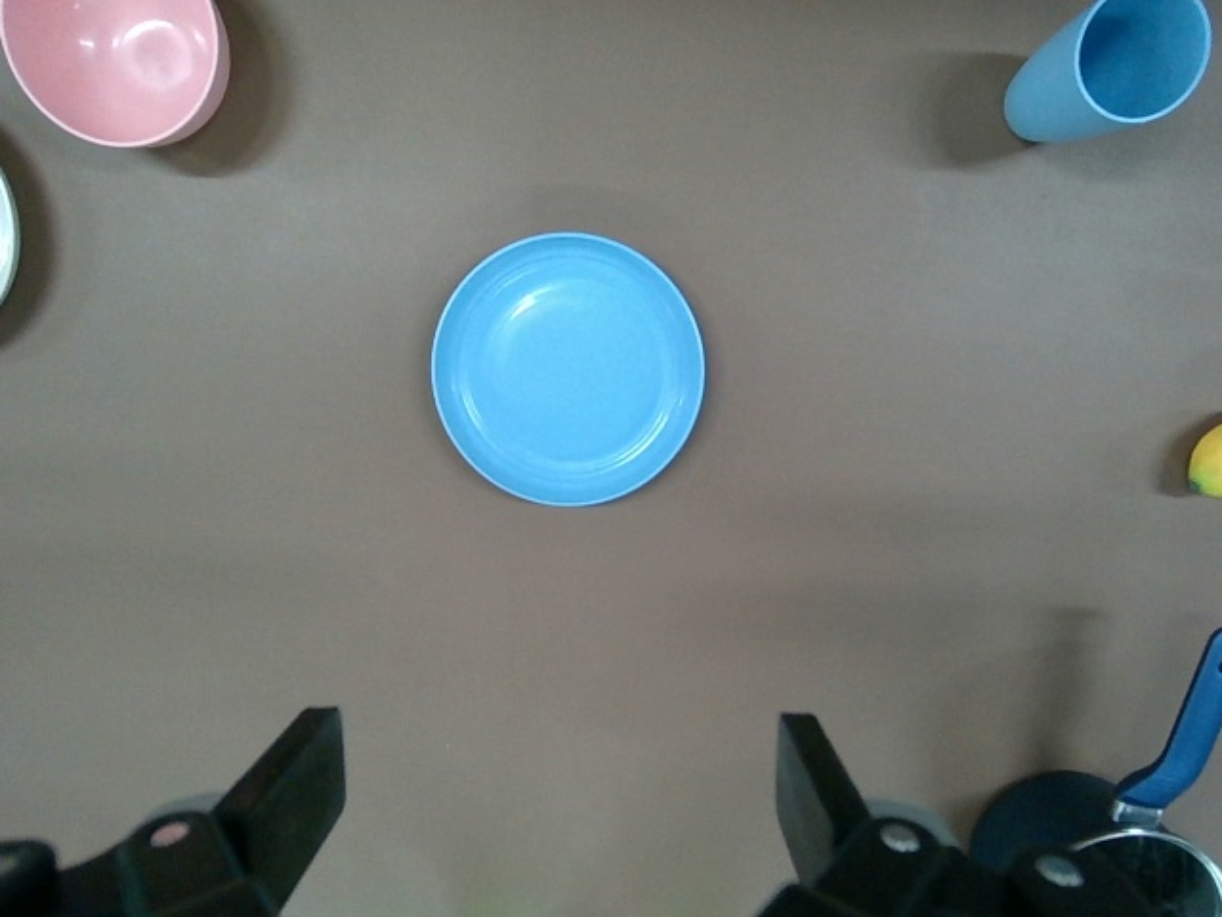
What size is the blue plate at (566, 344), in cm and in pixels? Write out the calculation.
Real span ~ 19.9 cm
Edges: (568, 234), (568, 505)
Span in the image = 505 - 234 = 271 px
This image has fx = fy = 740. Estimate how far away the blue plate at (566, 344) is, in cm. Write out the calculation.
Depth = focal length * real span / span in the image = 740 * 19.9 / 271 = 54.3 cm
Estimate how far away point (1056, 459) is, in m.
0.576
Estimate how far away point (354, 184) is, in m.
0.533
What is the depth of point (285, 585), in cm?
59.0
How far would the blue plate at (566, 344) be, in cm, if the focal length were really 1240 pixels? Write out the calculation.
Depth = focal length * real span / span in the image = 1240 * 19.9 / 271 = 91.1 cm
